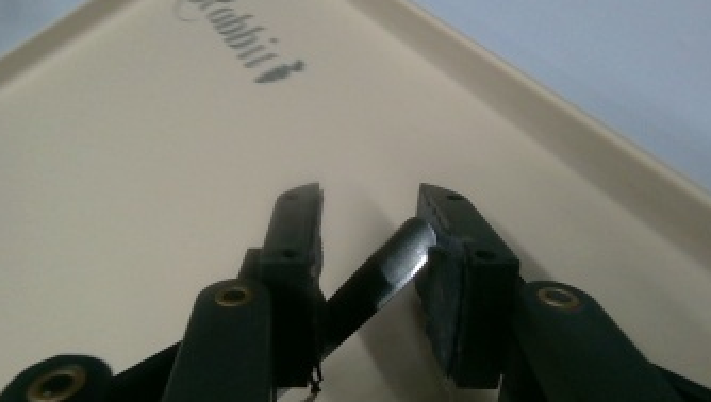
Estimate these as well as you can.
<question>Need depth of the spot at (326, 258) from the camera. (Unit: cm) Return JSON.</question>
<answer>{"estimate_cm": 13}</answer>
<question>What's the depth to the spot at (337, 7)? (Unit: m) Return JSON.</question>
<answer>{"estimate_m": 0.19}</answer>
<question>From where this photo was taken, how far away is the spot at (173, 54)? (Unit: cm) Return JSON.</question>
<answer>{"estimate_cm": 21}</answer>
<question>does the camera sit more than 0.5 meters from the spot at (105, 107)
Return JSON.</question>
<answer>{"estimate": false}</answer>
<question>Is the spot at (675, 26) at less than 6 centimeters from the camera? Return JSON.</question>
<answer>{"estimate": false}</answer>
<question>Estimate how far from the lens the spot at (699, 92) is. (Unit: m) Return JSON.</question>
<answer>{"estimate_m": 0.13}</answer>
